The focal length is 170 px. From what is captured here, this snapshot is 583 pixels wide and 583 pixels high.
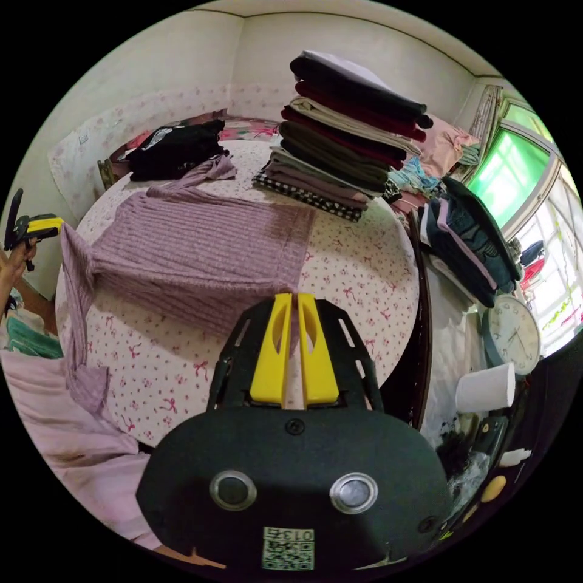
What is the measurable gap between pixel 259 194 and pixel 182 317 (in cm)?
47.8

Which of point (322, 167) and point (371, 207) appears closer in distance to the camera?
point (322, 167)

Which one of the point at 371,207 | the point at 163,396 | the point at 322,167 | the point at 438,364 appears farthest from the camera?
the point at 371,207

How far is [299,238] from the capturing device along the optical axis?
1.486ft

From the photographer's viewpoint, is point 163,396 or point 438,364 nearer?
point 163,396

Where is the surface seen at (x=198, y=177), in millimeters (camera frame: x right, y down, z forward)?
(-362, -457, 504)

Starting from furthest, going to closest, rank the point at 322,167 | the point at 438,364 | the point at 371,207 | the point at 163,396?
the point at 371,207, the point at 322,167, the point at 438,364, the point at 163,396

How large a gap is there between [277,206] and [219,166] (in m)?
0.324

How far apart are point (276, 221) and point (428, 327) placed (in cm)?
54.2

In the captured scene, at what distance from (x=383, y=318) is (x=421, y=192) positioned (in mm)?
1643

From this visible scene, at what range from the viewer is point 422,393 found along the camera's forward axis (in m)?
0.307

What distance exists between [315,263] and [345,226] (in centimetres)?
21.9

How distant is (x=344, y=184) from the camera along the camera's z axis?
0.495 metres

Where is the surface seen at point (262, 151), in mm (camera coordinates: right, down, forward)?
(-170, -814, 747)

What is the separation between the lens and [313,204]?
552 mm

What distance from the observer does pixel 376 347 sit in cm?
36.0

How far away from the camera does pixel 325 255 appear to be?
45.4cm

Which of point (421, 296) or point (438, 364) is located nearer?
point (438, 364)

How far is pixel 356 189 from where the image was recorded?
1.641 ft

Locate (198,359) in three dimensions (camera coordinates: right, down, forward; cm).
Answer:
(-17.6, 11.7, 27.9)

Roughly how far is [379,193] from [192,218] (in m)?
0.617

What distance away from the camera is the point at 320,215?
53.8 centimetres

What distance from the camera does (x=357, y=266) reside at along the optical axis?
0.461 meters
